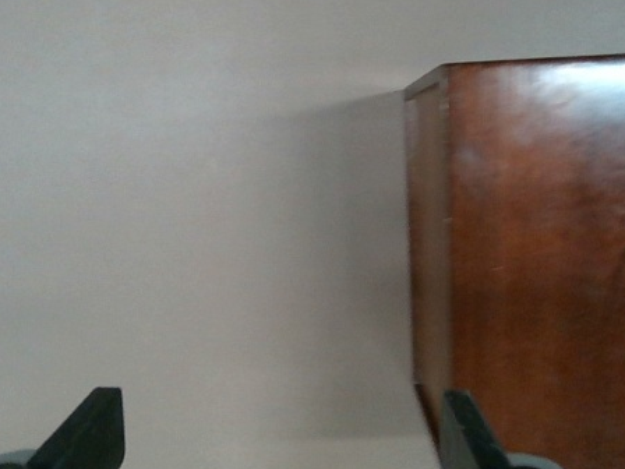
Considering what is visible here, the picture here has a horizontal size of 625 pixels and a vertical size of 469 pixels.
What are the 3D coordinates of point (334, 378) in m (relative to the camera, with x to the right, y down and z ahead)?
(0.026, 0.170, 0.646)

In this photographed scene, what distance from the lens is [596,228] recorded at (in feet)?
1.297

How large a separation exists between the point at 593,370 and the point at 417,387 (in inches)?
9.26

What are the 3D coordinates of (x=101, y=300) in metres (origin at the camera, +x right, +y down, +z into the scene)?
(-0.249, 0.077, 0.639)

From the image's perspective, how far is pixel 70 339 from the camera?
0.649m

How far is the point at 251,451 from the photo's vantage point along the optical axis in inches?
26.23

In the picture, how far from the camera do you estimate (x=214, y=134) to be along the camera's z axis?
1.974ft

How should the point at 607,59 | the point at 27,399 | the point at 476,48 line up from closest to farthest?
the point at 607,59, the point at 476,48, the point at 27,399

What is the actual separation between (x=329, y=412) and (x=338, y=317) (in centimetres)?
11.9

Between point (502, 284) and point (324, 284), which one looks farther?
point (324, 284)

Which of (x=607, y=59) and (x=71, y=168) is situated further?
(x=71, y=168)

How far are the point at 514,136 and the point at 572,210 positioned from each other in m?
0.070

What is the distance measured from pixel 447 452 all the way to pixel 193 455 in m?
0.597

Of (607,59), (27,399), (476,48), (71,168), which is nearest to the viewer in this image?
(607,59)

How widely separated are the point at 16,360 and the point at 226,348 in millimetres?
257

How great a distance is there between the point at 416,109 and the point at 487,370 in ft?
0.807

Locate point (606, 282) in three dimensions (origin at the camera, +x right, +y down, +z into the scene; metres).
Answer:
(0.220, 0.036, 0.402)

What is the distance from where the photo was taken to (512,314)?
40.9cm

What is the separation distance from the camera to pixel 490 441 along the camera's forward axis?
0.123 metres

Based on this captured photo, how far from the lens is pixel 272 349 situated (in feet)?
2.106

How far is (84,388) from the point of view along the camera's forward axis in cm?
65.9

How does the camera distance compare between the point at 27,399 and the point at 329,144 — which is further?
the point at 27,399

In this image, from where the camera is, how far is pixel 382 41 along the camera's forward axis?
0.578m
